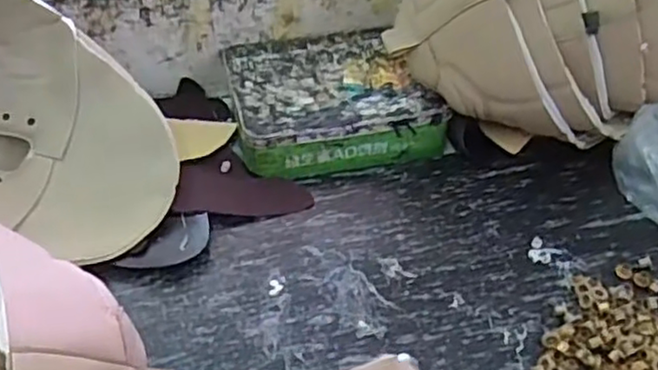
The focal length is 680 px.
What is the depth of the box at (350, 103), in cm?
49.5
